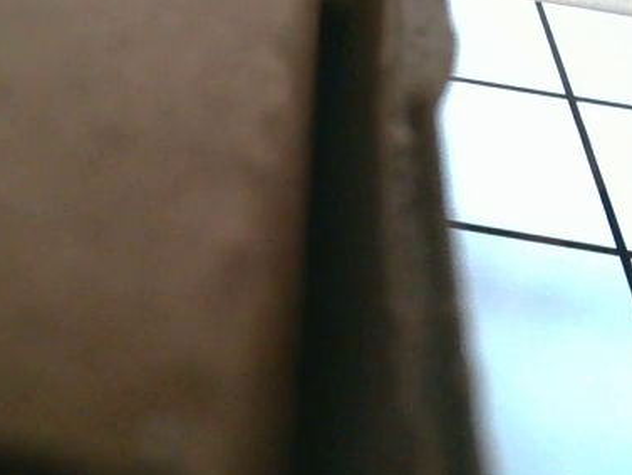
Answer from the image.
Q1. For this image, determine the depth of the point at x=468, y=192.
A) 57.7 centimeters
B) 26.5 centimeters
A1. B)

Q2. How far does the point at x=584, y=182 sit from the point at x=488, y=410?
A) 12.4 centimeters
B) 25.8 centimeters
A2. A)

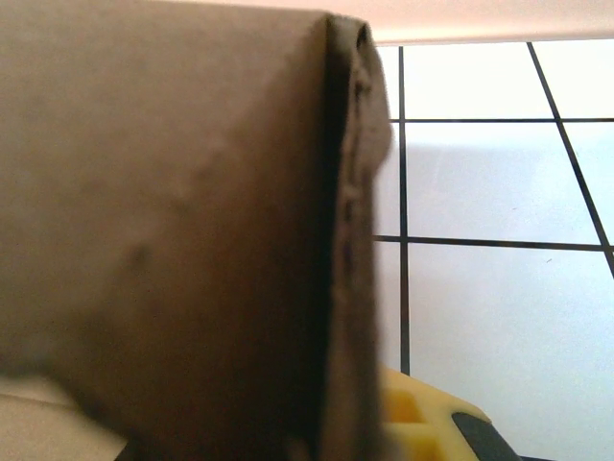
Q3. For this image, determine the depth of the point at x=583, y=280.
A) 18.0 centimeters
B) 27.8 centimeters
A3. A)

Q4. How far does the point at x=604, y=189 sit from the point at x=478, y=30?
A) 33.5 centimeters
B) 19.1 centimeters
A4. B)

